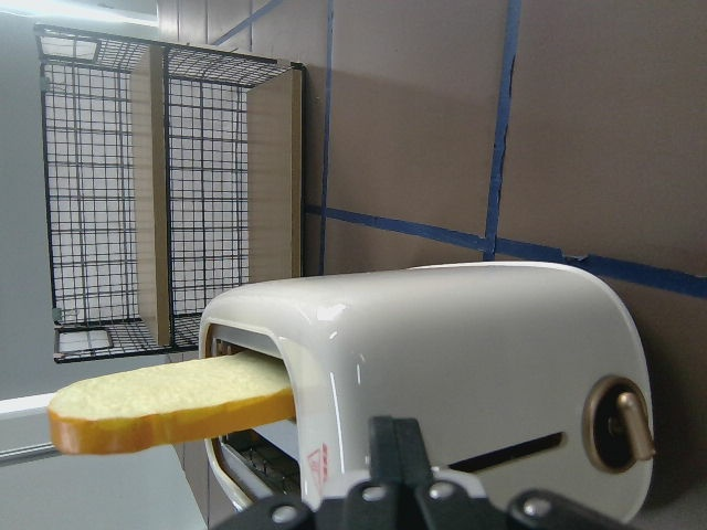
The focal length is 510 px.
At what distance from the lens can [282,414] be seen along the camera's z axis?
8.46 inches

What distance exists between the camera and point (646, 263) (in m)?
0.242

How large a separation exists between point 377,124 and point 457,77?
10.4cm

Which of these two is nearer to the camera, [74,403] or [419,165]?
[74,403]

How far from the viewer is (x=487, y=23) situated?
1.055 ft

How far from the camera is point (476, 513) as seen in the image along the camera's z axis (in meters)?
0.107

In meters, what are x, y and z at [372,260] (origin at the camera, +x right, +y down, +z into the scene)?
(0.011, -0.001, 0.459)

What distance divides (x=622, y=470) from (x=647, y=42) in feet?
0.627

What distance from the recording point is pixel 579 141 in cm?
27.0

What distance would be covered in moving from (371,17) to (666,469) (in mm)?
389

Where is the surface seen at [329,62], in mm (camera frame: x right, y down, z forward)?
(-30, -198, 507)

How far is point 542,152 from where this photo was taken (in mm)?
291

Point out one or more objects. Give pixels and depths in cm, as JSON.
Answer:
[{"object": "toaster", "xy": [442, 352], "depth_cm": 18.2}]

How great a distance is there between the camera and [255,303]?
0.796 ft

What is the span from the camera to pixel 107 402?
8.23 inches

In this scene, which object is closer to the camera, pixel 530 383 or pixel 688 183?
pixel 530 383

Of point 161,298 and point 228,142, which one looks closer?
point 161,298

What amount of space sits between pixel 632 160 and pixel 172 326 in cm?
44.7
